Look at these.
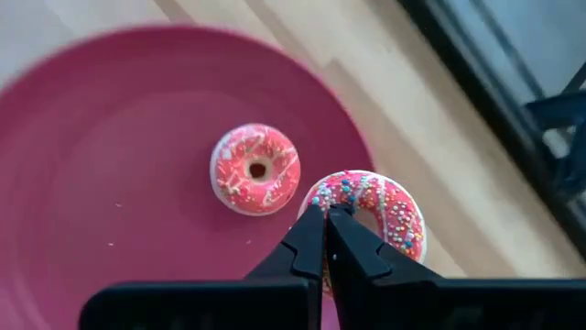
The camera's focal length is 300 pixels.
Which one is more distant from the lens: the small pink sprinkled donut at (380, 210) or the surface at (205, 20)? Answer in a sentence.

I think the surface at (205, 20).

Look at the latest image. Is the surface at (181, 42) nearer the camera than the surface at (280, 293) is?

Nope

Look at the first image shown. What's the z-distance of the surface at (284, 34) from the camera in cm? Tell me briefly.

Maybe 19.3 cm.

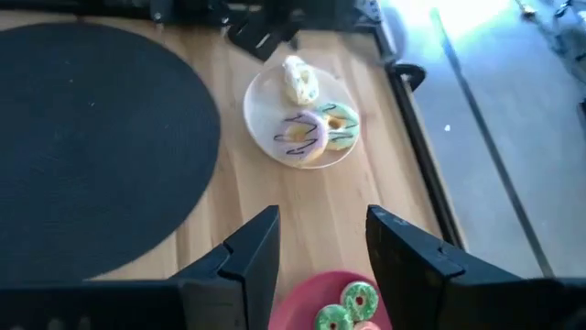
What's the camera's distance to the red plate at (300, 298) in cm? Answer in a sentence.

That's 39.4 cm.

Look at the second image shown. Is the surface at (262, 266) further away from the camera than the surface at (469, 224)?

Nope

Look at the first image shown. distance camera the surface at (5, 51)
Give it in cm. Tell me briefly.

Somewhere near 14.7 cm.

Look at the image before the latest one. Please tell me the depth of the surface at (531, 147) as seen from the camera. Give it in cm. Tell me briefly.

24.4 cm.

